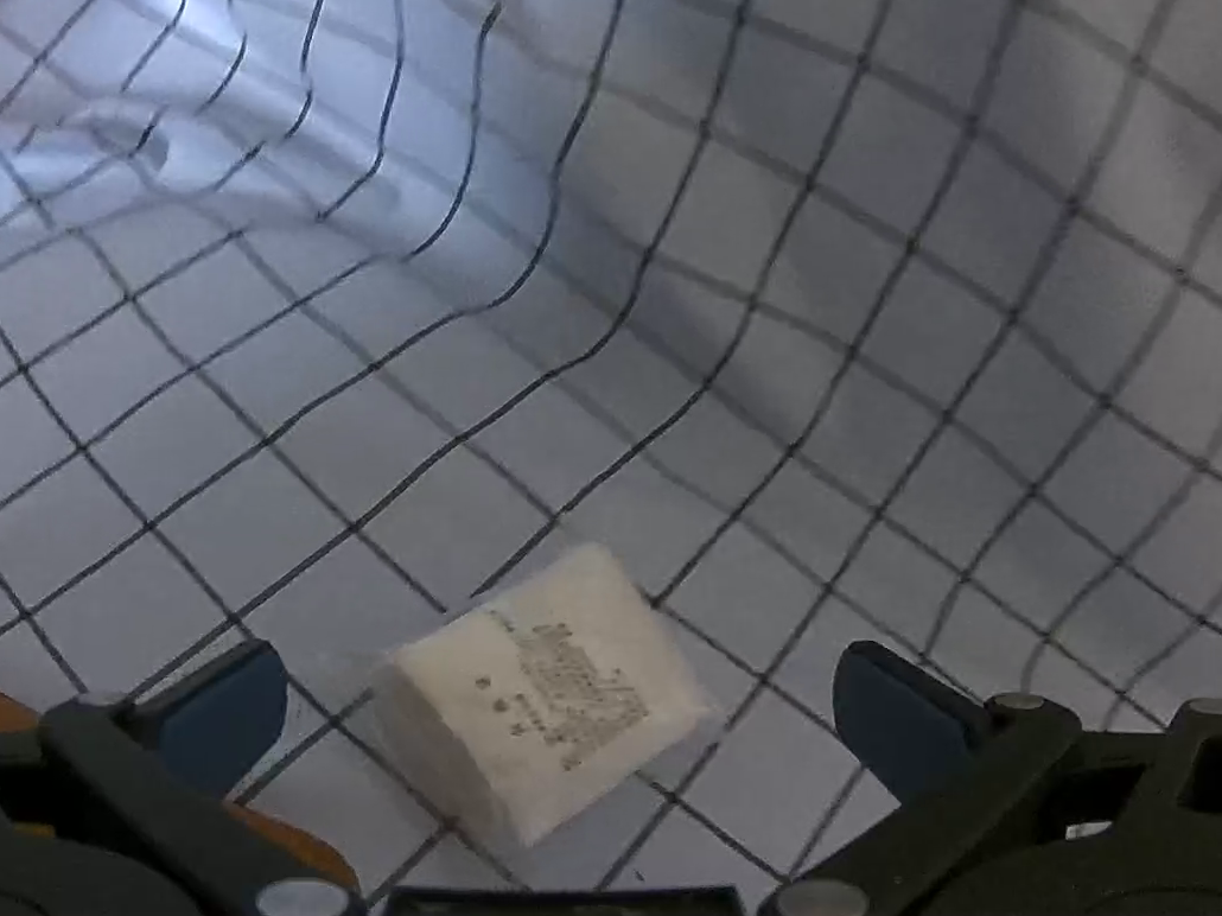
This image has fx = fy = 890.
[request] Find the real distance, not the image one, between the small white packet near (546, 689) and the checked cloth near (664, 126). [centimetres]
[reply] 15.2
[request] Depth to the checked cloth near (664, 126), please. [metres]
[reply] 0.234
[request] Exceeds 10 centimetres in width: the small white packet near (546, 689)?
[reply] no
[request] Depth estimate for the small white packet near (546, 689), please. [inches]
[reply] 6.8
